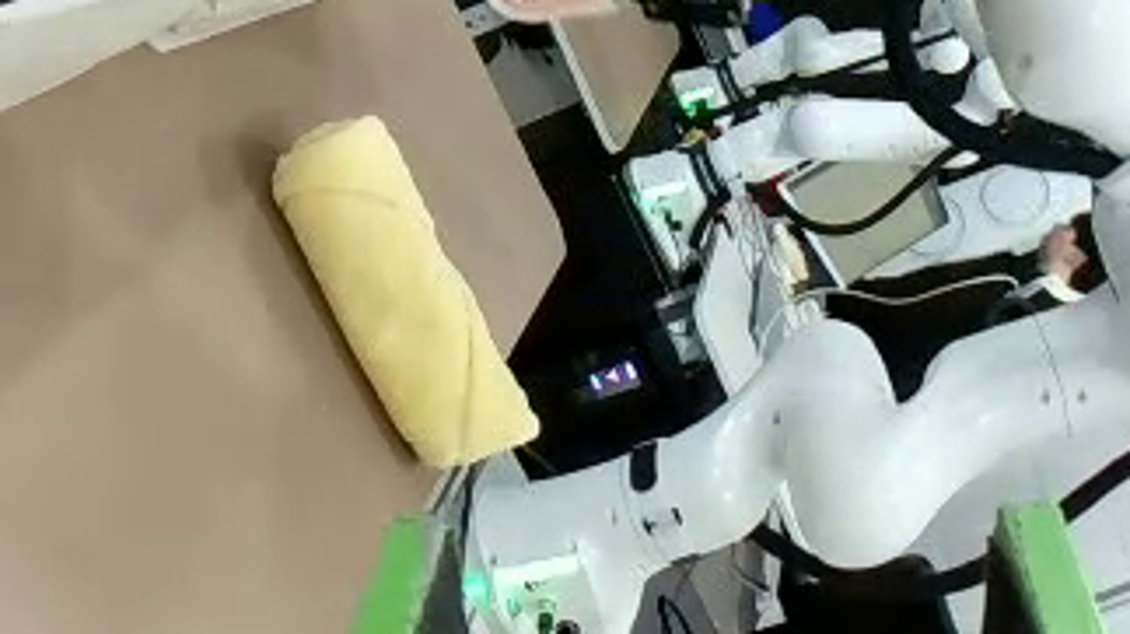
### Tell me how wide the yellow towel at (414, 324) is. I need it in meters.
~0.072m

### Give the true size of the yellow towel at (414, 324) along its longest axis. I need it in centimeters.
~21.4cm

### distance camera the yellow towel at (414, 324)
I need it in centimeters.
~71.5cm

